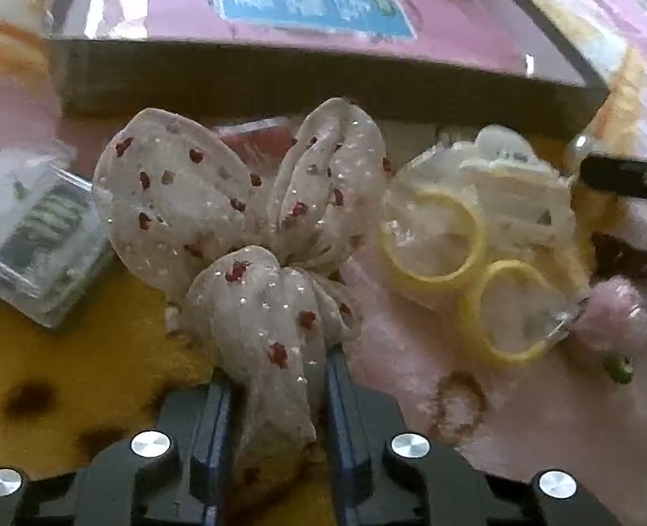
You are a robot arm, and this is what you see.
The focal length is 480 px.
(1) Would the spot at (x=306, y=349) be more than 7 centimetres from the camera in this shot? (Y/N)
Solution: Y
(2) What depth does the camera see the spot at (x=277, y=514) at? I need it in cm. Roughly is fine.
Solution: 12 centimetres
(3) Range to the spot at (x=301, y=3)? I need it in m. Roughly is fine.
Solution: 0.26 metres
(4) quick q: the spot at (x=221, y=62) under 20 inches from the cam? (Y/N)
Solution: Y
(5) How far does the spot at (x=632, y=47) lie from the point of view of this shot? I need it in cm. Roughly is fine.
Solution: 42 centimetres
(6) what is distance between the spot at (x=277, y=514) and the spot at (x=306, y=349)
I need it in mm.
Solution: 54 millimetres
